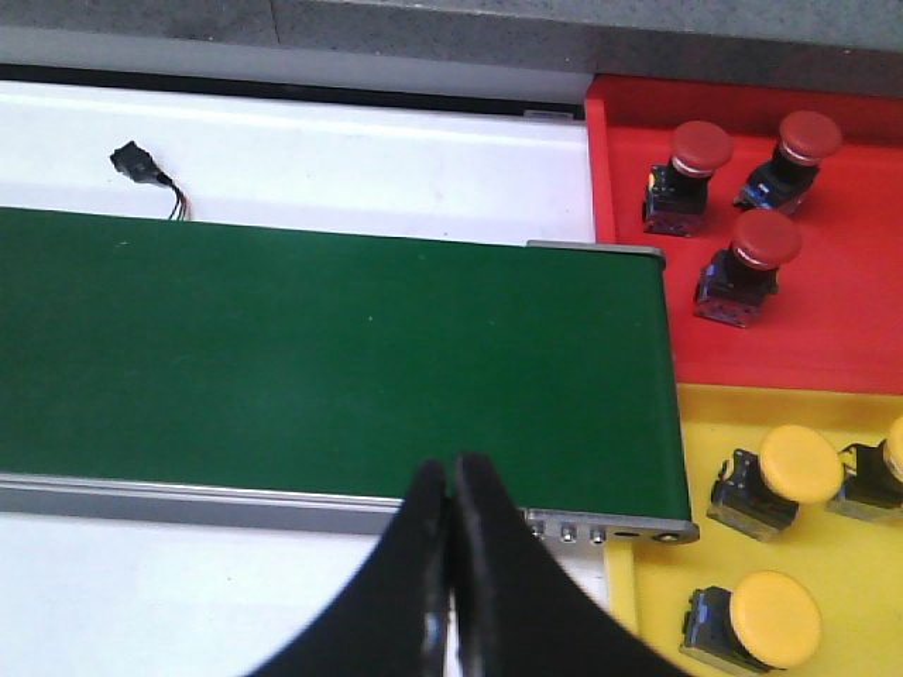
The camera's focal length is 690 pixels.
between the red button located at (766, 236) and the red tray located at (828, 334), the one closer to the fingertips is the red button.
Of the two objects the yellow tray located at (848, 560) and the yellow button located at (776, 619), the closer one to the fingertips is the yellow button.
